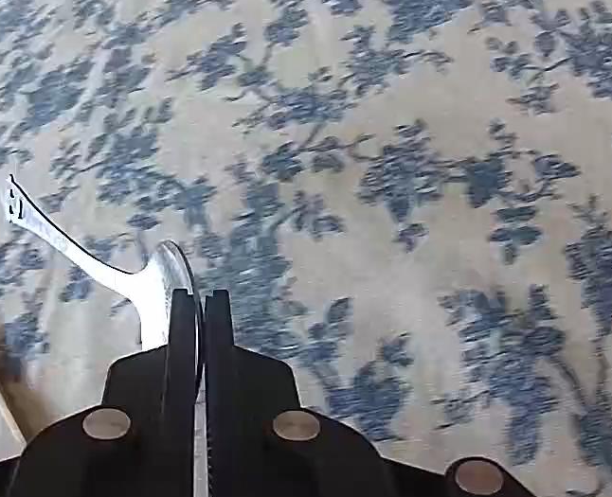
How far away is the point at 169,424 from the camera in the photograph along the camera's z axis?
8.4 centimetres

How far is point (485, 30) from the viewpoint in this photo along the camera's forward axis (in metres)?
0.259

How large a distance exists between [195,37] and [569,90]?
212 millimetres

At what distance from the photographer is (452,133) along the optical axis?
231mm

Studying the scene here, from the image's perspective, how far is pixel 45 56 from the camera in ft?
1.202

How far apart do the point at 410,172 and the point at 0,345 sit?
0.188m

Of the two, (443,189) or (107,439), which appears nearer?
(107,439)

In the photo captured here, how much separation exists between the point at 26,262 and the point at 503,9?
0.869 feet

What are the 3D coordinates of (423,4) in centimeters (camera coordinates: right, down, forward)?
(6.5, -12.4, 28.3)

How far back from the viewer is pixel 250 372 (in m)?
0.098

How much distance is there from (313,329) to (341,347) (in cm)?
1.3

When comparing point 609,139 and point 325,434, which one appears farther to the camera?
point 609,139

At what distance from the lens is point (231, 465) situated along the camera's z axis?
0.078 metres

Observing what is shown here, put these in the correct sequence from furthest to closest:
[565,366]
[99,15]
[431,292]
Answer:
[99,15] > [431,292] > [565,366]

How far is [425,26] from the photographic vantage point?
0.893 feet

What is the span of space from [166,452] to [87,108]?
0.279 m

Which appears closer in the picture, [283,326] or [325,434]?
[325,434]

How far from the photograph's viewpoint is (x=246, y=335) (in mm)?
204

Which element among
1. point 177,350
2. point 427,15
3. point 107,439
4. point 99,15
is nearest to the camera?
point 107,439

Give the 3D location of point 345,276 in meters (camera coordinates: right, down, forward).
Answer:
(0.014, 0.010, 0.207)

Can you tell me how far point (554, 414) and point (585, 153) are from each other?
0.101 meters

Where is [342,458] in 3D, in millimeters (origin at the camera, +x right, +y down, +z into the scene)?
(6, 29, 77)

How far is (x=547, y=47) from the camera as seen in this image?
24.2 cm
